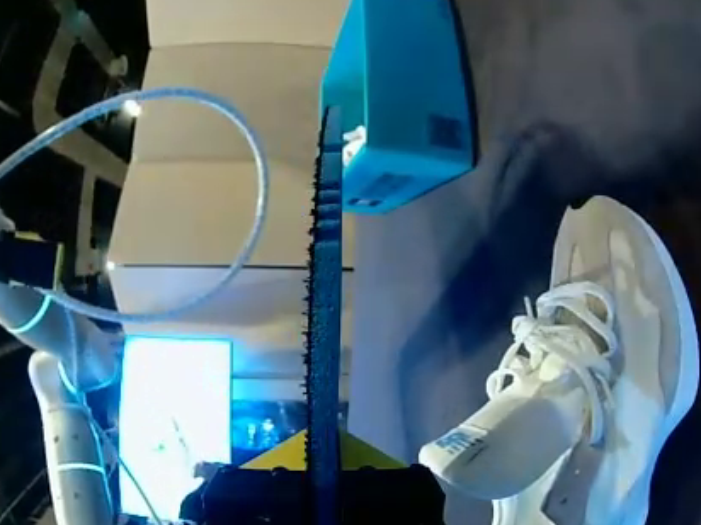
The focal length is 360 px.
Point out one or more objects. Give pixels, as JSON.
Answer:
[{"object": "insole", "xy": [322, 223]}]

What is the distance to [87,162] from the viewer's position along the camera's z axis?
13.619 feet

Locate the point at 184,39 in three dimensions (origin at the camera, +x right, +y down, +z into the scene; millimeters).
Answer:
(-1038, -1505, 1837)

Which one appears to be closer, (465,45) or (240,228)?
(465,45)

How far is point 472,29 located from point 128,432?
2148mm

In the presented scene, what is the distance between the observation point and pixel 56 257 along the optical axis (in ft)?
0.389

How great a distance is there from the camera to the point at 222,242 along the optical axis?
179.7 centimetres

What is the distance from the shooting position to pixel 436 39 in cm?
41.5

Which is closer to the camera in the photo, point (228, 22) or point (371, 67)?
point (371, 67)

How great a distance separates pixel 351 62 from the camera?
63.5 centimetres

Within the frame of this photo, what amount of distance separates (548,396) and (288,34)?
243.0 centimetres

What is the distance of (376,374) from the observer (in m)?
0.761

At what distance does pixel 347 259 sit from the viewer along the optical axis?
1954 mm

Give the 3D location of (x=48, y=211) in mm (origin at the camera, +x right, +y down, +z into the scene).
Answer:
(-3994, -826, 3504)

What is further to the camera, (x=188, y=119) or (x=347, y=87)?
(x=188, y=119)

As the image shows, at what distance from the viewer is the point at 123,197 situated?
1756mm

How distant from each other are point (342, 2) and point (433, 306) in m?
2.060

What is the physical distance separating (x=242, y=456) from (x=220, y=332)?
0.834 meters
